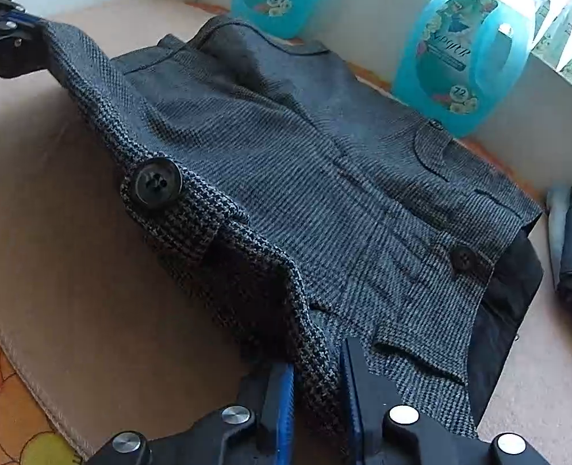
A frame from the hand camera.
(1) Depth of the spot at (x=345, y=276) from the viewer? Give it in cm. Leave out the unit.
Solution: 18.7
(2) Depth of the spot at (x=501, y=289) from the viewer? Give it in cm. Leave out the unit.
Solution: 21.9
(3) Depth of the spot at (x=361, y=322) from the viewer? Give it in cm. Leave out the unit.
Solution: 16.8
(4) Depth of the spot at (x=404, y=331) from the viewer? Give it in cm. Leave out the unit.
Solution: 17.2
